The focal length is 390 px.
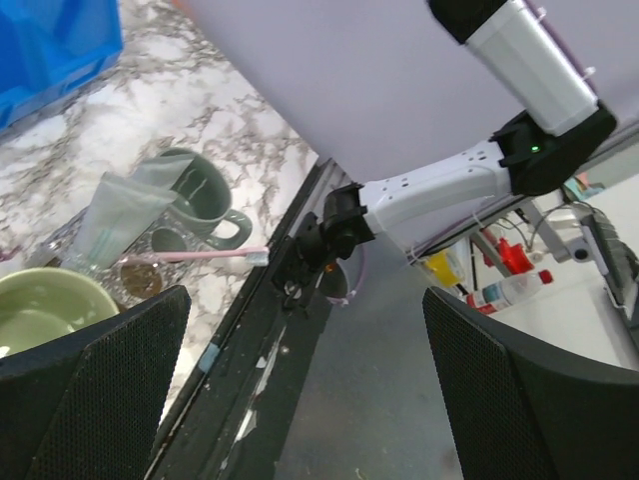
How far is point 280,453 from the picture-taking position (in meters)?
0.455

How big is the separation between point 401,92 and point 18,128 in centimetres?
61.7

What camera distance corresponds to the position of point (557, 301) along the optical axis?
2.616 metres

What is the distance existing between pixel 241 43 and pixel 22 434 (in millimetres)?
850

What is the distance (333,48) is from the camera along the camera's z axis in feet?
2.454

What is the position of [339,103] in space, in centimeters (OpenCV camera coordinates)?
(3.5, -29.2, 80.8)

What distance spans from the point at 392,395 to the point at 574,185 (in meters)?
3.363

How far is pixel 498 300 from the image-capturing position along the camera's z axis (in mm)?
906

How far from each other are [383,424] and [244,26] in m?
0.768

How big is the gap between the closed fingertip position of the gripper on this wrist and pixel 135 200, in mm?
179

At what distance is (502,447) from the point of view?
0.278 feet

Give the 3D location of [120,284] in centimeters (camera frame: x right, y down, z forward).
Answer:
(-16.0, 3.1, 30.7)

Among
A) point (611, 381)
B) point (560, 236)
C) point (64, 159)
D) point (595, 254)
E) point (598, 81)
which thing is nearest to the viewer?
point (611, 381)

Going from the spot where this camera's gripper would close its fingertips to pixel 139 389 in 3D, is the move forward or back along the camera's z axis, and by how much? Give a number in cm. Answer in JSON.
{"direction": "back", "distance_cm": 4.0}

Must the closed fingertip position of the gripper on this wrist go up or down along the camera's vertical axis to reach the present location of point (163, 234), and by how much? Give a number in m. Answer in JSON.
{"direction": "up", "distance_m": 0.028}

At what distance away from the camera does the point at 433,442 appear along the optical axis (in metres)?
0.668

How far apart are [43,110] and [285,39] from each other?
47.0 cm

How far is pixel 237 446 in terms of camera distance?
0.423 m

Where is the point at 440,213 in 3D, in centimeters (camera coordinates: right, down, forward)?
(26.4, -7.0, 87.6)

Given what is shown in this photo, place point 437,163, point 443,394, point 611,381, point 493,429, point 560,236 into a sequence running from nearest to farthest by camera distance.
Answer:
point 611,381 < point 493,429 < point 443,394 < point 437,163 < point 560,236

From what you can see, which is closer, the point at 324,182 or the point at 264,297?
the point at 264,297

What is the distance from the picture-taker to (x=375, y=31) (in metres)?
0.711

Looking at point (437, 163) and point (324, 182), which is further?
point (324, 182)

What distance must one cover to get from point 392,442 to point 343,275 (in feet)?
0.930

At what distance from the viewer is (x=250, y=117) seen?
0.749 metres

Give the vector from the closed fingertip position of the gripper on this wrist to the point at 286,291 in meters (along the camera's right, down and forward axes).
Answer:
(-0.048, 0.050, 0.435)

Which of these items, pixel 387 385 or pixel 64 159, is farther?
pixel 387 385
